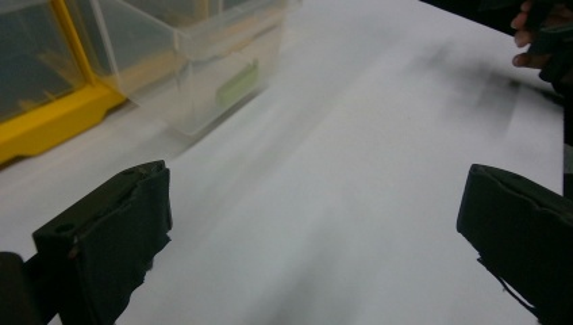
**Which one is closer to the lens, pixel <377, 226> or pixel <156, 257>, in this image? Reply in plain English.**
Pixel <156, 257>, it seems.

**Measure pixel <330, 215> to pixel <156, 257>, straight line. Answer in cm. Reply in plain English.**
Around 11.9 cm, point to point.

**Please report the distance between the lens and pixel <425, 90>. Answer in cm. Reply in plain English.**
Approximately 34.7 cm.

**Which is closer to where the photo was taken from, pixel <330, 215> or pixel <189, 290>? Reply in plain English.**
Pixel <189, 290>, I think.

